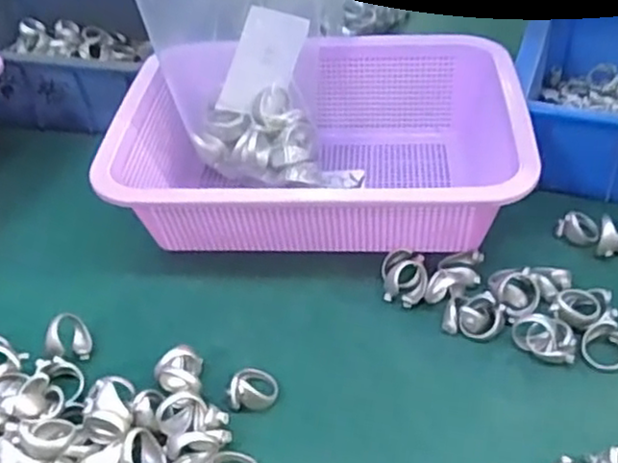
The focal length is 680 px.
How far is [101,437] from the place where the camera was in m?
0.341

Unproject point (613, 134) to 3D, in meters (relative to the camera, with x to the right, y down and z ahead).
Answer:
(0.195, -0.062, 0.431)

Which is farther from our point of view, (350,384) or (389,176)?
(389,176)

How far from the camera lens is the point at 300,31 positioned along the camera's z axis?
47.5 centimetres

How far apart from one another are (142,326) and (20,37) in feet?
1.299

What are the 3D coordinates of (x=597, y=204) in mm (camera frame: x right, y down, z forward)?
(199, -19, 465)

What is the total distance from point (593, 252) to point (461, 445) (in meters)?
0.166

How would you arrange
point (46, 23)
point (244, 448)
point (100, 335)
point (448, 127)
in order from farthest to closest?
1. point (46, 23)
2. point (448, 127)
3. point (100, 335)
4. point (244, 448)

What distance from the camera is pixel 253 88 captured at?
18.86 inches

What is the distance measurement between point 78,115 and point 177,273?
19.8 centimetres

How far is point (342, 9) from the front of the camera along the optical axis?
644mm

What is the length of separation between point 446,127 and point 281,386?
0.264 metres

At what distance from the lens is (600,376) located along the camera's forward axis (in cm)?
36.1

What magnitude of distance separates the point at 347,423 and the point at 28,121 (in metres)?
0.399

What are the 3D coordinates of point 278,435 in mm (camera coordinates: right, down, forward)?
(-16, 105, 348)

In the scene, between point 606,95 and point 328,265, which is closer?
point 328,265

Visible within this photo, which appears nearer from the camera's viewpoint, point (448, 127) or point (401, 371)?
point (401, 371)

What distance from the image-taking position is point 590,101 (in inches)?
21.18

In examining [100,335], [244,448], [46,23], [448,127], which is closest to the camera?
[244,448]

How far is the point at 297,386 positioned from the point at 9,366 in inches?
6.14

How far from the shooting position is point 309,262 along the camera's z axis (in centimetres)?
43.9

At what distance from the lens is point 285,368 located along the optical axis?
38.1 centimetres

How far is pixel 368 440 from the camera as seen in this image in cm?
34.3
